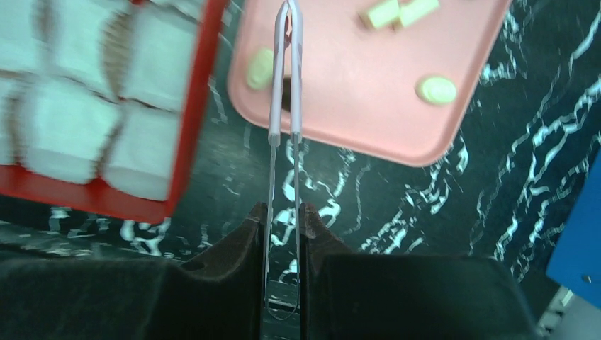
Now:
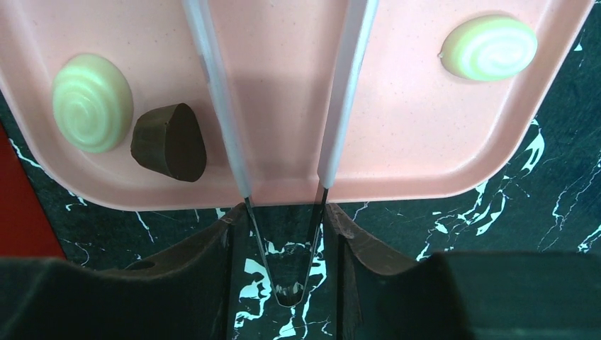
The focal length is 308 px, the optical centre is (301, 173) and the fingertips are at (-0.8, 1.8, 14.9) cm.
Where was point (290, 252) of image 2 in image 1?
[317, 190]
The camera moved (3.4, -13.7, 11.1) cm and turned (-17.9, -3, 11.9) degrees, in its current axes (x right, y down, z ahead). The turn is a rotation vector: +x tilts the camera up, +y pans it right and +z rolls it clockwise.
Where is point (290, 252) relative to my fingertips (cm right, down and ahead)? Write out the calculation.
Match in image 1: (317, 190)
Lens distortion: small
Without the rotation = (317, 190) rotated by (17.9, 3, -11.9) degrees = (327, 87)
Disparity in y = 87 - 252 = -165 px
Pixels from centre = 87 - 173 = -86 px
Depth = (focal length * move down - pixels from centre * move ahead) / disparity = (308 * (-13.7) - (-86) * 11.1) / (-165) = (-4219.6 - (-954.6)) / (-165) = -3265 / (-165) = 19.8 cm
Right of the camera = (x - centre x) * depth / focal length = (290 - 301) * 19.8 / 308 = -0.7 cm
Down from the camera = (y - centre y) * depth / focal length = (252 - 173) * 19.8 / 308 = 5.1 cm
Offset = (right, down, depth) - fingertips = (-0.7, 5.1, 19.8) - (-0.8, 1.8, 14.9) = (0.1, 3.3, 4.9) cm
Between the fingers? no
